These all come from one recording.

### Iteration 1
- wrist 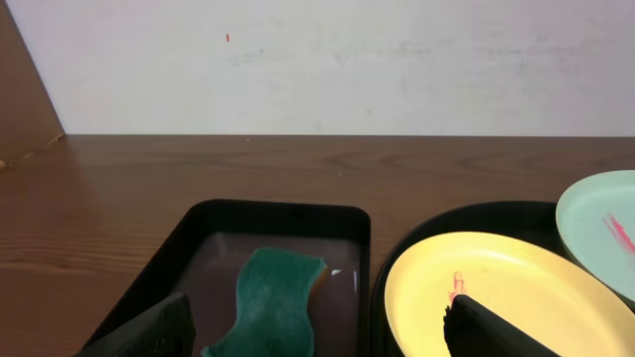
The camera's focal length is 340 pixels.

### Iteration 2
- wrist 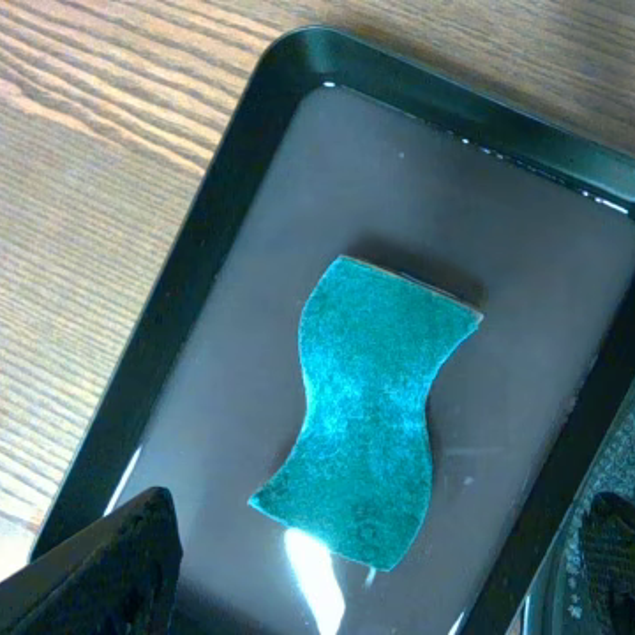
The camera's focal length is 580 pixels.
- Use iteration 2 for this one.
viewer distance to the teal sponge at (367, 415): 24 centimetres
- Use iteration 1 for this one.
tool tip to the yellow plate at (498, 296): 26 centimetres
